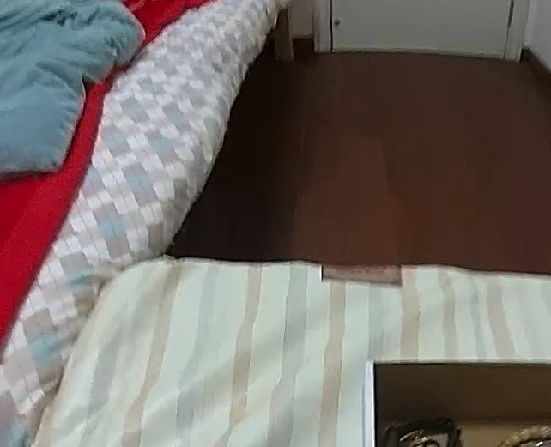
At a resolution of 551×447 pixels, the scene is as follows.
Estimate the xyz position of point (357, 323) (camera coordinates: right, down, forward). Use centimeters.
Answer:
(6.9, 8.4, 43.1)

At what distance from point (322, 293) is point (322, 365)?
81 mm

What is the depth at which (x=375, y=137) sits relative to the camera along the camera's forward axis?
5.328 feet

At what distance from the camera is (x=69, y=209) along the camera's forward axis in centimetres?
58.3

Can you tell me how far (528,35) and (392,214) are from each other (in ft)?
4.81

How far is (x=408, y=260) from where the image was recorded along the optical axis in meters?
1.17

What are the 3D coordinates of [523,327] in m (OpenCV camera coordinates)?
(0.216, 0.083, 0.418)

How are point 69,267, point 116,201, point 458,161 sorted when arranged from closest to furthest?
point 69,267, point 116,201, point 458,161

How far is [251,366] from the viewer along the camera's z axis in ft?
1.34

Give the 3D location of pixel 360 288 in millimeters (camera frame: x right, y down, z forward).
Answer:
(76, 58, 466)

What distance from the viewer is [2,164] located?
0.62m

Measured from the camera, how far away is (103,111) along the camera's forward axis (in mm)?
766

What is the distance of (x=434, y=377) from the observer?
12.80 inches

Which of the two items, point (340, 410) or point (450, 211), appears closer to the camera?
point (340, 410)

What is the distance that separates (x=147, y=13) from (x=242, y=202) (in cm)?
57.7

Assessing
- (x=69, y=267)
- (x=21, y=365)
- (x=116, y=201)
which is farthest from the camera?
(x=116, y=201)

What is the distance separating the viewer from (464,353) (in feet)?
1.32

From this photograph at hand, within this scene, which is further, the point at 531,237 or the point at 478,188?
the point at 478,188

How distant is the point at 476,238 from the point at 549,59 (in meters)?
1.23

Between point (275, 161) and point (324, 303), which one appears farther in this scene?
point (275, 161)

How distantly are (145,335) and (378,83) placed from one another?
1731 mm

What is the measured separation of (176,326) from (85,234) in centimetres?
17.5

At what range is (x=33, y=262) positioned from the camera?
1.621ft
